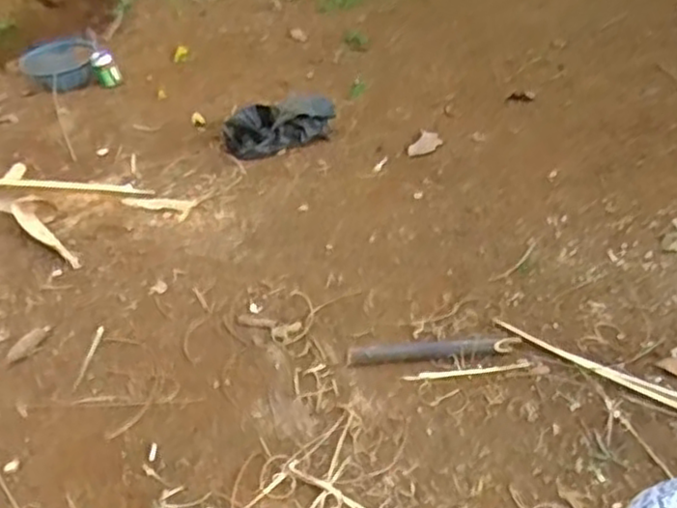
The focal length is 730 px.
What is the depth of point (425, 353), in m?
1.34
